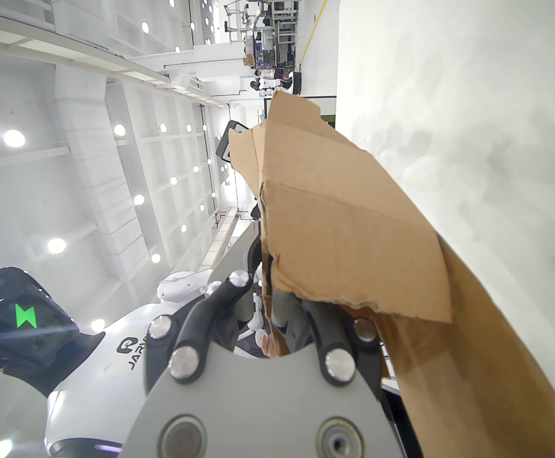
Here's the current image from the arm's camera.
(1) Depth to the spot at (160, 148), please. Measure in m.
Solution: 5.750 m
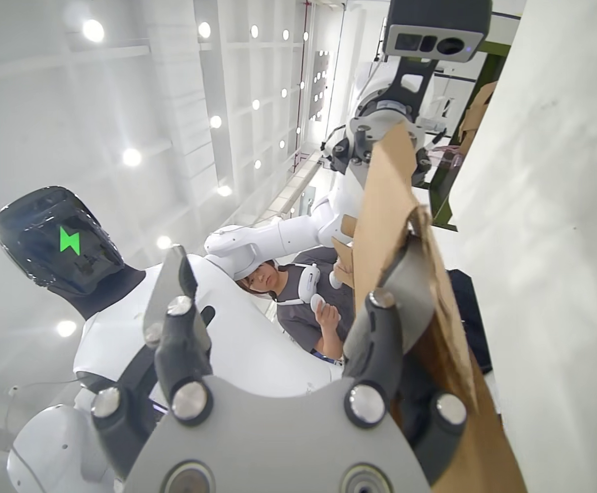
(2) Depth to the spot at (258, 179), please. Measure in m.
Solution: 6.735 m
